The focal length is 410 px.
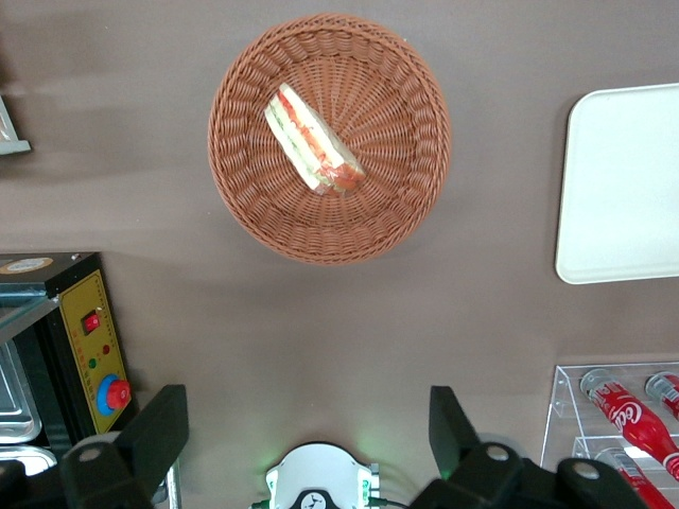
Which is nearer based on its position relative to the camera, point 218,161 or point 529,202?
point 218,161

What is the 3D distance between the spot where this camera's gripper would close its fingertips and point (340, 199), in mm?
420

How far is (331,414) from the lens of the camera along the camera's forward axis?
69.8 cm

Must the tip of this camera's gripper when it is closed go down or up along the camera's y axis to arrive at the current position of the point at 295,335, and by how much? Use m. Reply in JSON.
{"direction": "down", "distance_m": 0.066}

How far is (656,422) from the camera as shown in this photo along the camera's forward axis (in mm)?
547

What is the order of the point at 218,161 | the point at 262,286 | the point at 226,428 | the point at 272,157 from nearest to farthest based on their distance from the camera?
1. the point at 218,161
2. the point at 272,157
3. the point at 262,286
4. the point at 226,428

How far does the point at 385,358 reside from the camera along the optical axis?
2.165 feet

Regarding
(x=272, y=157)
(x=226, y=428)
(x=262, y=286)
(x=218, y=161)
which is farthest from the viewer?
(x=226, y=428)

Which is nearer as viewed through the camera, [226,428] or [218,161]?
[218,161]

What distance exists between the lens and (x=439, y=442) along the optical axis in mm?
131

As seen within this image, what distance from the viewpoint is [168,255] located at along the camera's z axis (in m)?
0.603

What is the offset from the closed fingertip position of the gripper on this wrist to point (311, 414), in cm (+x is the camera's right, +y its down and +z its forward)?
(-4.1, 21.0, 53.5)

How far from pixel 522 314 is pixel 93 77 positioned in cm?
68.2

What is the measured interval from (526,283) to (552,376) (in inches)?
7.02

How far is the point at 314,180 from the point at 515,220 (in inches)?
12.20

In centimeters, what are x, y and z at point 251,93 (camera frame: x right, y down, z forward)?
(-11.2, -20.5, 50.6)

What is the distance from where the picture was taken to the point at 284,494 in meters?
0.655

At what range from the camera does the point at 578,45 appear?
0.504 m

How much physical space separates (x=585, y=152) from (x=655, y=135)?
8.9 cm

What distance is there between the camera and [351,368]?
0.667m

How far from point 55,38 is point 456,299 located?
25.01 inches

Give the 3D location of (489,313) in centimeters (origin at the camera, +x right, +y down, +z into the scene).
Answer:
(22.6, 8.2, 63.0)

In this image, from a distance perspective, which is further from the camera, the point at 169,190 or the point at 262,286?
the point at 262,286

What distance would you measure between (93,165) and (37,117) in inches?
3.45

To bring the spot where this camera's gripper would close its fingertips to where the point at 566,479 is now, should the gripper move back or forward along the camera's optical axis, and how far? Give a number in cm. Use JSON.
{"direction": "back", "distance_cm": 7.0}

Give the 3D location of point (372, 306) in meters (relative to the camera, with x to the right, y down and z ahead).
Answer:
(0.047, 0.072, 0.629)

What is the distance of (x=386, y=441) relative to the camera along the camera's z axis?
2.353ft
